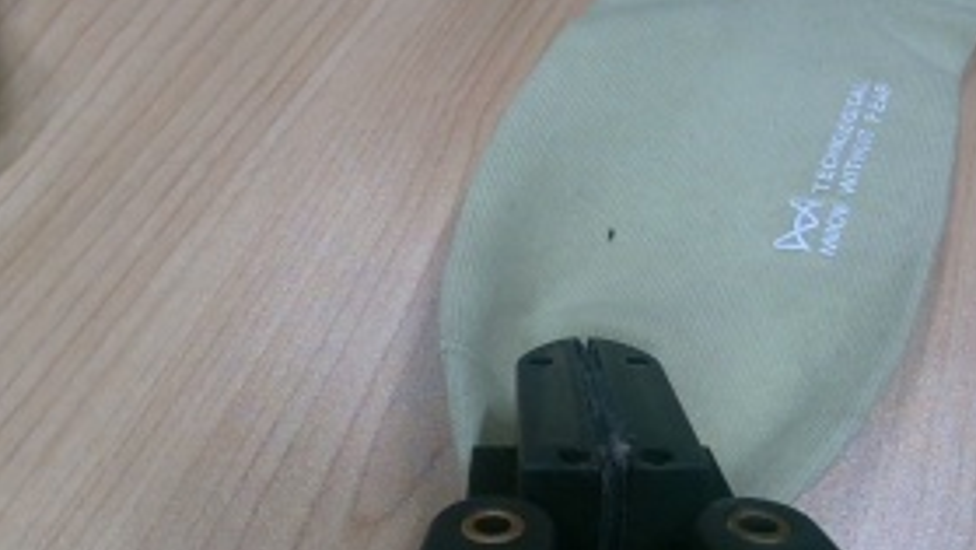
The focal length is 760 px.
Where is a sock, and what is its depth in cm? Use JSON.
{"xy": [708, 197], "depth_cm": 12.2}
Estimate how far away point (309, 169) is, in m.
0.142
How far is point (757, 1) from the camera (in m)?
0.155
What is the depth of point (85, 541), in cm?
10.8
